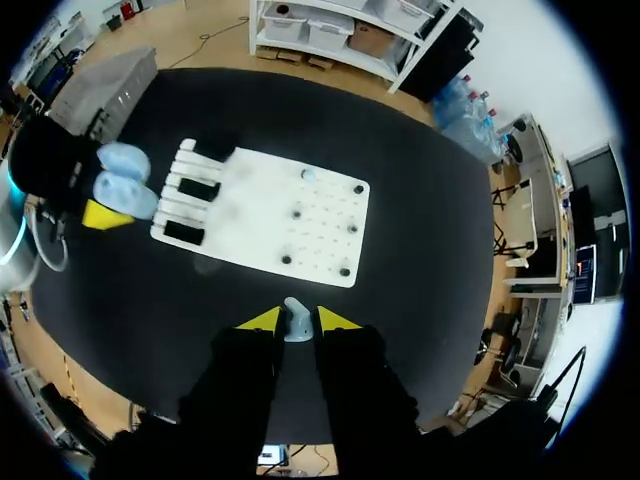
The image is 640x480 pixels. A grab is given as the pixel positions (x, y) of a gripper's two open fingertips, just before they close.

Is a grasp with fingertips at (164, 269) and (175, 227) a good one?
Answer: No

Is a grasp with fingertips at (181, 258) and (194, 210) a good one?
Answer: Yes

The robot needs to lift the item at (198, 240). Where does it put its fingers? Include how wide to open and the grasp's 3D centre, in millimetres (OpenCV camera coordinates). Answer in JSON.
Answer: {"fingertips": [[185, 250], [193, 219]], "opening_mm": 42, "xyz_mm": [-153, 2, 244]}

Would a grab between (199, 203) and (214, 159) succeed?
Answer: No

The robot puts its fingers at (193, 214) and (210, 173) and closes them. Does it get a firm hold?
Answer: Yes

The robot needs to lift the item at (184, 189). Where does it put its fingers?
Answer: [[197, 207], [206, 178]]

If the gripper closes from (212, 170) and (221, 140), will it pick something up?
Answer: Yes

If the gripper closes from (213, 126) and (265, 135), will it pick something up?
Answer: No

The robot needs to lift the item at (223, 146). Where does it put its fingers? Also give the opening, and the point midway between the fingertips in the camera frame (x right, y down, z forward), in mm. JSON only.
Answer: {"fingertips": [[202, 170], [227, 139]], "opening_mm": 58, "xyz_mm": [-130, -111, 263]}

